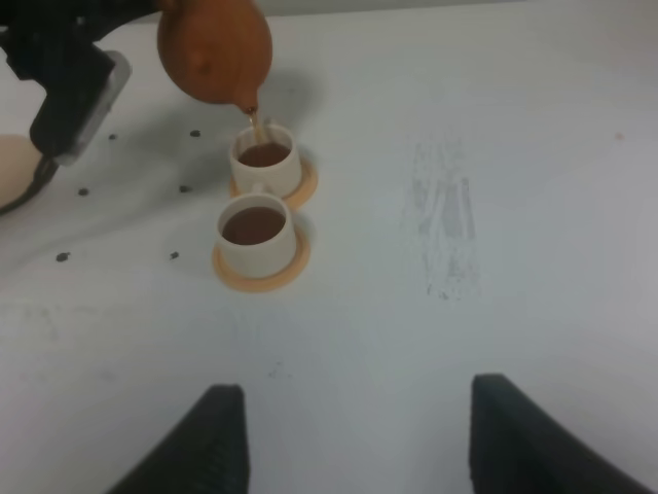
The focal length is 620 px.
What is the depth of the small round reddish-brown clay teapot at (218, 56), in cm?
39.1
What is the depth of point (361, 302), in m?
0.434
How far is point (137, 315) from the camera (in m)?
0.445
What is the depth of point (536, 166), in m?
0.505
